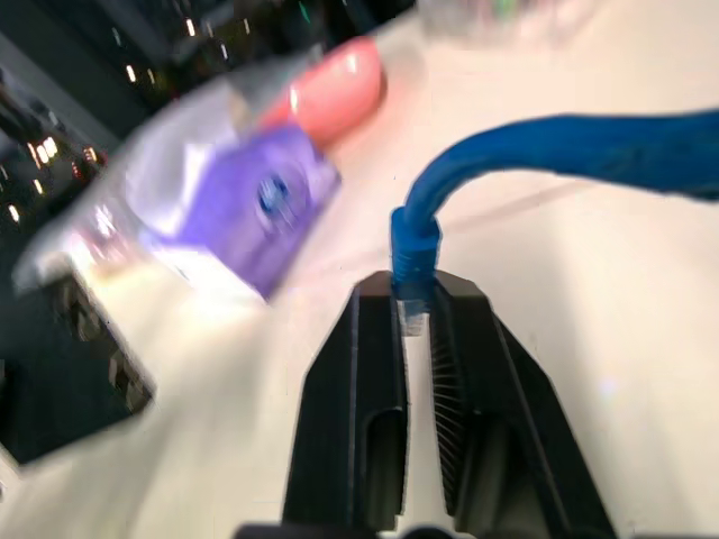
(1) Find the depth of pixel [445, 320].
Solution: 8cm
